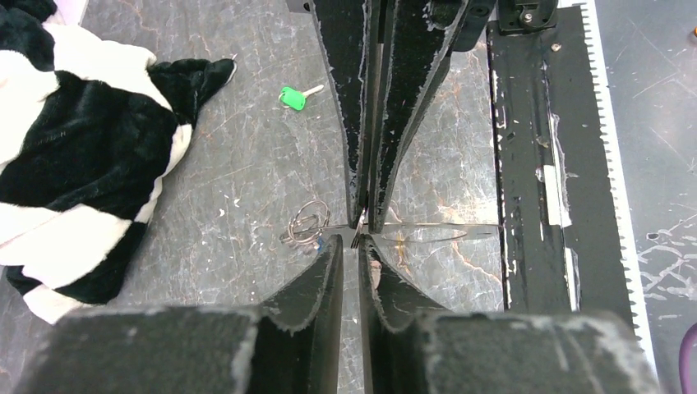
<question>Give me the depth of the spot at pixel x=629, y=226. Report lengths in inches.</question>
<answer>The depth is 14.5 inches.</answer>
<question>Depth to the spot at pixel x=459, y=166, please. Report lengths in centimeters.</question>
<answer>Roughly 42.7 centimeters.</answer>
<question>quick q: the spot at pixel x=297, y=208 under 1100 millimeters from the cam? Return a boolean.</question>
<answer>True</answer>
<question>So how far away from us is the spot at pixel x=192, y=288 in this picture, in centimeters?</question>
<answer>Roughly 45.6 centimeters.</answer>
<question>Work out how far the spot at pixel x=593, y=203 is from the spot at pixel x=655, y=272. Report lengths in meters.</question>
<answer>They're about 0.085 meters apart.</answer>
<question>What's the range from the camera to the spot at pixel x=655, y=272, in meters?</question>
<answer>It's roughly 0.352 meters from the lens.</answer>
